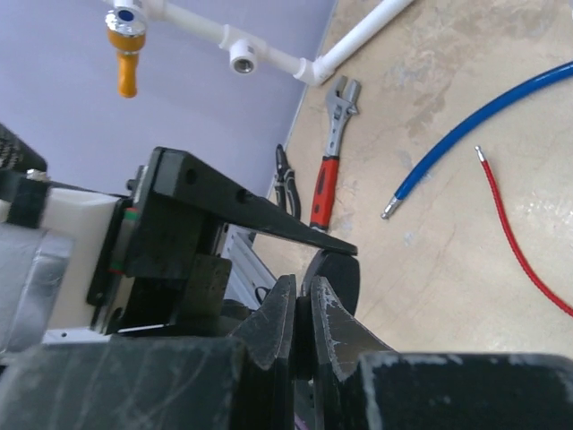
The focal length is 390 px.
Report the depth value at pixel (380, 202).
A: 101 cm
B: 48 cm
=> B
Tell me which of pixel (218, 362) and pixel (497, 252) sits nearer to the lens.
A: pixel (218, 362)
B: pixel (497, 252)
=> A
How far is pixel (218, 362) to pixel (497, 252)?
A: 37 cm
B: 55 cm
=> A
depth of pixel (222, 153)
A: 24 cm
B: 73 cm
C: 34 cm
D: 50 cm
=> B
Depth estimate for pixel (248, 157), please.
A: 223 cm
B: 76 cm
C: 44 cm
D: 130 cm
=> B
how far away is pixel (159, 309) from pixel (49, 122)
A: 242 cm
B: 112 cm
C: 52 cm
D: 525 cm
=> C
